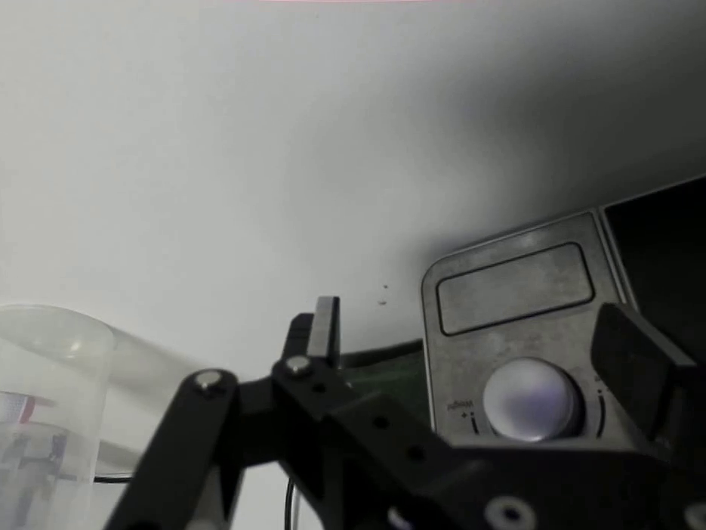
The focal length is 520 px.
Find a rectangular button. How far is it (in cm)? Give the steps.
Position in the image: (534, 284)
Edges: (440, 310), (587, 269)
Apparent size = sqrt((587 - 440)^2 + (310 - 269)^2) = 153 px
Physical size: about 5.9 cm
Depth = focal length * physical size / apparent size = 520 * 5.9 / 153 = 20.1 cm
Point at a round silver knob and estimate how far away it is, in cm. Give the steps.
Position in the image: (531, 398)
Edges: (484, 408), (577, 390)
Apparent size = sqrt((577 - 484)^2 + (408 - 390)^2) = 95 px
Physical size: about 3.1 cm
Depth = focal length * physical size / apparent size = 520 * 3.1 / 95 = 17.0 cm
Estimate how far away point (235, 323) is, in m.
0.316
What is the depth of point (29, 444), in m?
0.282
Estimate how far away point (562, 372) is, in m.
0.174
